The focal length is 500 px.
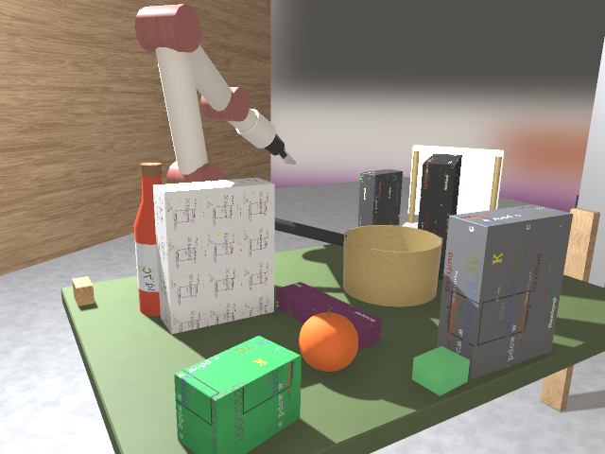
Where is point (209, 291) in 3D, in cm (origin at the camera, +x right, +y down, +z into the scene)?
(-13.6, 9.4, 73.4)

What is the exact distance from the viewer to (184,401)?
48.0 centimetres

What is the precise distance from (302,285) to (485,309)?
1.009 feet

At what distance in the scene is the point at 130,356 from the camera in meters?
0.660

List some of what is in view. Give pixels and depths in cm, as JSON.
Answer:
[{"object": "box", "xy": [439, 197], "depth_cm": 91.9}, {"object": "pot", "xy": [380, 267], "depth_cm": 81.6}, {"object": "block", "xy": [83, 291], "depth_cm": 80.4}]

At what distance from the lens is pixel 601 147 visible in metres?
2.210

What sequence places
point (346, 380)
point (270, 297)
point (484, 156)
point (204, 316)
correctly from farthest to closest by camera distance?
point (484, 156) > point (270, 297) > point (204, 316) > point (346, 380)

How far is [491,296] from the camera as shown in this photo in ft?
1.969

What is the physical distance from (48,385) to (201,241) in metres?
1.565

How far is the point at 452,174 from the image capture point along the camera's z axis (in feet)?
2.958

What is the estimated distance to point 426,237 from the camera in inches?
36.45

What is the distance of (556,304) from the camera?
2.199 ft

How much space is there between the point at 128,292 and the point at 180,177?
0.217 meters

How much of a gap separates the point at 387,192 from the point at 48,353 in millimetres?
1759

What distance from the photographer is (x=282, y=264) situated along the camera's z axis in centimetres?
102.3

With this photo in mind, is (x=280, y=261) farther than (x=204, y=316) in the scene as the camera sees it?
Yes

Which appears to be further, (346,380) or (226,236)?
(226,236)

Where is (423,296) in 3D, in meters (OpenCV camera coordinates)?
(0.200, 0.115, 0.838)
